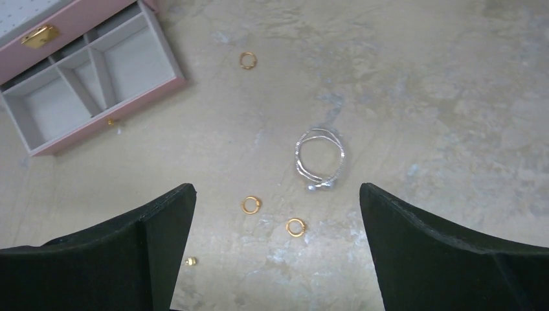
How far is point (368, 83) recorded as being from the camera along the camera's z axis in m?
0.33

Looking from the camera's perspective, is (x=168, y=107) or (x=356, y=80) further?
(x=168, y=107)

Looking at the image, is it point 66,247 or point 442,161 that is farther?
point 442,161

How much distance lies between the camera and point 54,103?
370 mm

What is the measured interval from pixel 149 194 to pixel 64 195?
0.12 metres

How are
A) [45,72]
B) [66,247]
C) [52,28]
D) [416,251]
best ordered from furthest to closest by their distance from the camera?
[45,72] > [52,28] > [416,251] > [66,247]

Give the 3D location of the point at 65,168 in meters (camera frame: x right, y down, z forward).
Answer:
(-0.294, 0.012, 0.381)

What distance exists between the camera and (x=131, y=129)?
36.8cm

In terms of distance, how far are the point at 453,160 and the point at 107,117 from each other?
1.383ft

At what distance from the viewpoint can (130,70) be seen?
357 mm

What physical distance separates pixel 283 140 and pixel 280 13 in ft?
0.51

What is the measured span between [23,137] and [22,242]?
0.15 metres

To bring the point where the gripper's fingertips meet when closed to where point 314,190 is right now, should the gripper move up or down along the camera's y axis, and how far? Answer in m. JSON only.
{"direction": "down", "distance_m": 0.022}

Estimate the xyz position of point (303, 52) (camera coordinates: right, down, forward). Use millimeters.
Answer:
(29, -130, 339)

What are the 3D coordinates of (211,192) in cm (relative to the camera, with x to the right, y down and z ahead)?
(-8.7, 4.1, 35.8)

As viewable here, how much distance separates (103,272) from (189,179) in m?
0.30

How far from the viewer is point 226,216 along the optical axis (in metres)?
0.36

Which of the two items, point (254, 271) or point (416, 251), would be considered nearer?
point (416, 251)

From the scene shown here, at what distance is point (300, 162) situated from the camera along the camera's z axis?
34.3 centimetres

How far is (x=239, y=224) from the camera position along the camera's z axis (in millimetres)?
355

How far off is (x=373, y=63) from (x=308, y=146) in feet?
0.41

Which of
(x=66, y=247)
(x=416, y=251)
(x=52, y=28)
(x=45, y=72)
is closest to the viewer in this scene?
(x=66, y=247)

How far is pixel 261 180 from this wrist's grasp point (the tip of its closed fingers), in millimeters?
202

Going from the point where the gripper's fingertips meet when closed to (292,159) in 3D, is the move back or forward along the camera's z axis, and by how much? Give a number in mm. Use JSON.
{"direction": "forward", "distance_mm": 195}

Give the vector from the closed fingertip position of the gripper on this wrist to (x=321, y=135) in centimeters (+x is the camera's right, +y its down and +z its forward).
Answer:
(5.2, -4.5, 19.0)

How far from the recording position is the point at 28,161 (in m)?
0.39

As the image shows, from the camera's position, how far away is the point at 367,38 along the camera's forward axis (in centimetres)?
33.0
